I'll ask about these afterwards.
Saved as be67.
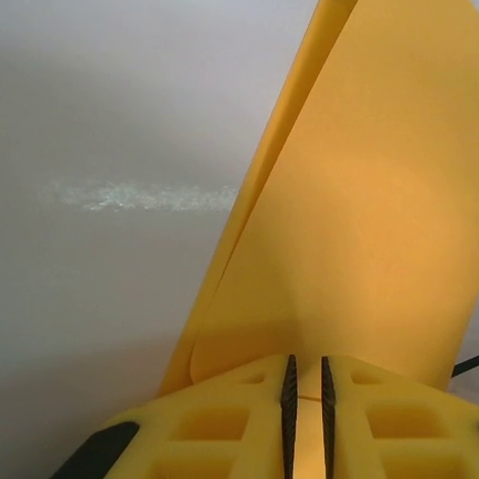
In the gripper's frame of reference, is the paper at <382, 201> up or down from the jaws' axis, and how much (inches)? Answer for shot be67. up: 1.0 inches
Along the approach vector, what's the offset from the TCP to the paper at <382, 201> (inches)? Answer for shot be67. about 1.3 inches
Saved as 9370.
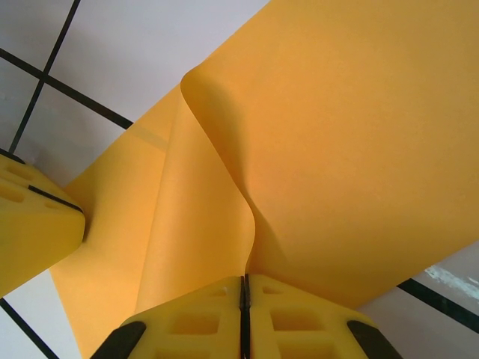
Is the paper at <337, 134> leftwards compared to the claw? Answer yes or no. no
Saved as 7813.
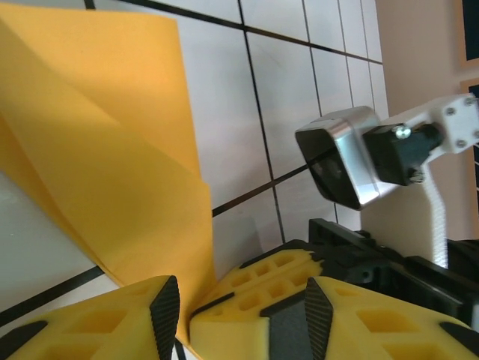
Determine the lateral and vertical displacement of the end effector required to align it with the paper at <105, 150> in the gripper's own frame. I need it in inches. left: 1.8 inches, up: 1.5 inches
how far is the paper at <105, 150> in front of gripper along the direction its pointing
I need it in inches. about 0.9 inches
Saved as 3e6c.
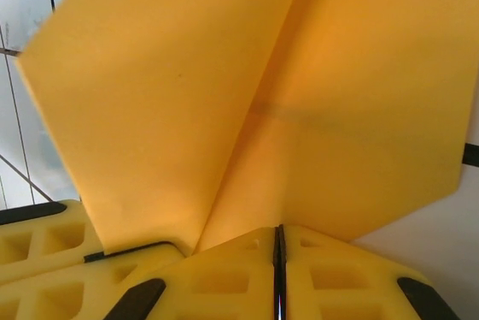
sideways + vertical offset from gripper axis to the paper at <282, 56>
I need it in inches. right: 0.0 inches, up: 2.0 inches
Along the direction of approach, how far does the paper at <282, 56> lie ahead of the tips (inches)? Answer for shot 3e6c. about 0.4 inches
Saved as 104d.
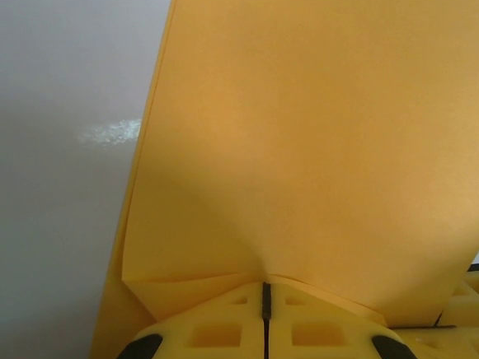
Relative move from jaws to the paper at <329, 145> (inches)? right: 0.6 inches, up: 1.7 inches, forward: 0.3 inches
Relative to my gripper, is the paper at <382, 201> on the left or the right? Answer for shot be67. right
